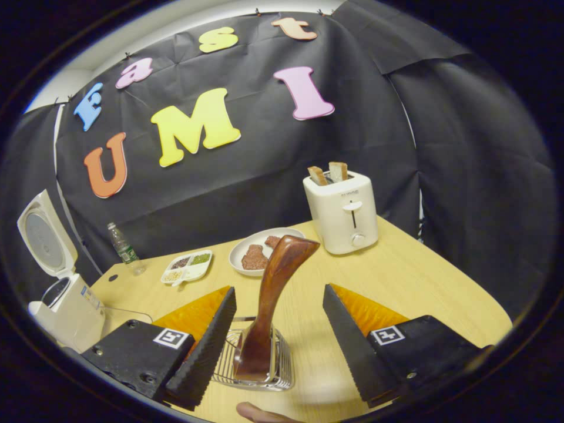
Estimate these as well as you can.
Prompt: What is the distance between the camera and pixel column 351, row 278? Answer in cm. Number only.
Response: 29.6

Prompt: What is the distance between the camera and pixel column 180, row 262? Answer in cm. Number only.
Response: 50.0

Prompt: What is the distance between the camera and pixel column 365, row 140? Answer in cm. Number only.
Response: 65.5

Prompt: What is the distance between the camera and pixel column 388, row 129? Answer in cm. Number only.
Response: 63.3

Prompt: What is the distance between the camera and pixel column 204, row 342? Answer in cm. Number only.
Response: 6.6

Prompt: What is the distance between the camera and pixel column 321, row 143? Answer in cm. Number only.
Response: 64.8

